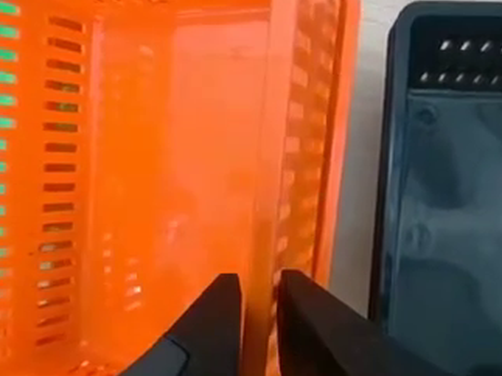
(1) Does the orange basket near (x=142, y=47) appear somewhere other than left of the photo's centre?
a. no b. yes
Solution: a
(2) If the camera wanted to lean toward the orange basket near (x=142, y=47), which way would it lean, right or left?
a. right b. left
Solution: b
